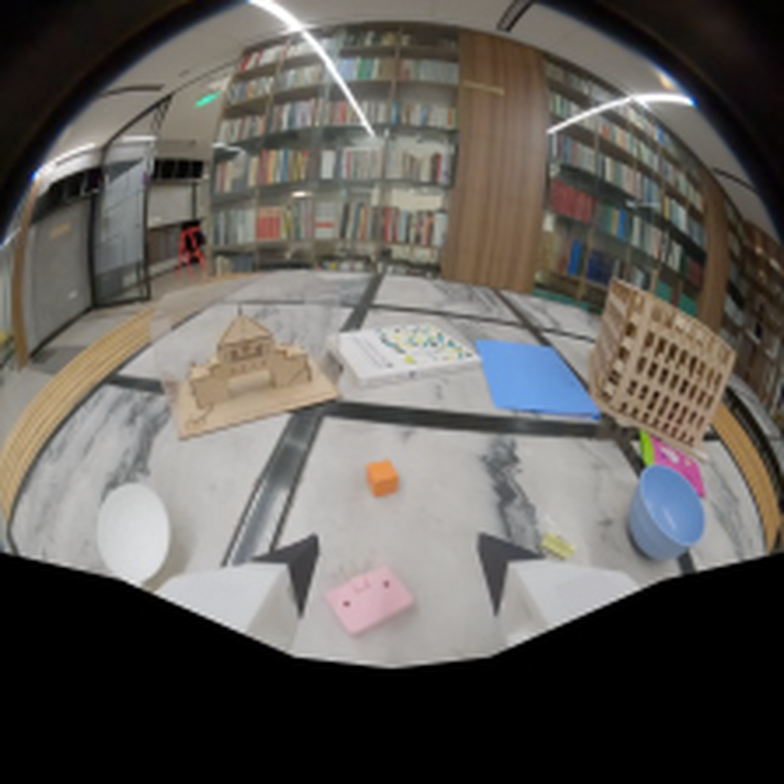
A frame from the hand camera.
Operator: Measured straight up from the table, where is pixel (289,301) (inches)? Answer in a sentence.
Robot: Relative to the table, the height of pixel (289,301) is 6.4 inches.
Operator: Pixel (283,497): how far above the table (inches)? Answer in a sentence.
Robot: Pixel (283,497) is 0.0 inches above the table.
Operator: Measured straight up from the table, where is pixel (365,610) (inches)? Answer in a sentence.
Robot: Relative to the table, the height of pixel (365,610) is 0.9 inches.
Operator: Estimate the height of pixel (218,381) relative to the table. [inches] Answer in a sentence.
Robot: Relative to the table, the height of pixel (218,381) is 2.6 inches.
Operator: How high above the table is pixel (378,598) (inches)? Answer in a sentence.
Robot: Pixel (378,598) is 0.9 inches above the table.
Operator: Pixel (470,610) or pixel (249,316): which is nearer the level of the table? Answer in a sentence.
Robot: Of pixel (470,610) and pixel (249,316), pixel (470,610) is lower.
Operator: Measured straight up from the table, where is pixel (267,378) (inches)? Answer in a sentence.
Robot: Measured up from the table, pixel (267,378) is at 1.7 inches.
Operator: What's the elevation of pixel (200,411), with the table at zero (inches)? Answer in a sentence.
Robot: Pixel (200,411) is 1.1 inches above the table.
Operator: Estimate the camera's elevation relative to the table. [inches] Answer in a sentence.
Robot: The lens's height over the table is 11.3 inches.
